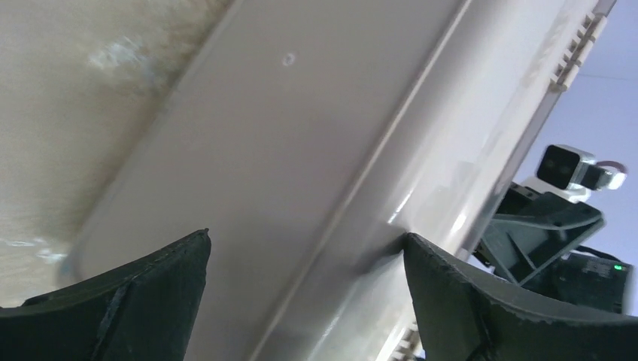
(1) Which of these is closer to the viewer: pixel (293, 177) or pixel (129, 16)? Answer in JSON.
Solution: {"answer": "pixel (293, 177)"}
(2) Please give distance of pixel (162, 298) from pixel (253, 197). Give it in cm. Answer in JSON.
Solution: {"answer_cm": 6.8}
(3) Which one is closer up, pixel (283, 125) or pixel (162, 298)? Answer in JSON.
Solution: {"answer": "pixel (162, 298)"}
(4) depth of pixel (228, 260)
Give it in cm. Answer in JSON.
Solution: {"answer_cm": 15.4}
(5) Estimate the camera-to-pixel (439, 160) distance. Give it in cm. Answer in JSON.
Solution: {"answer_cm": 14.1}
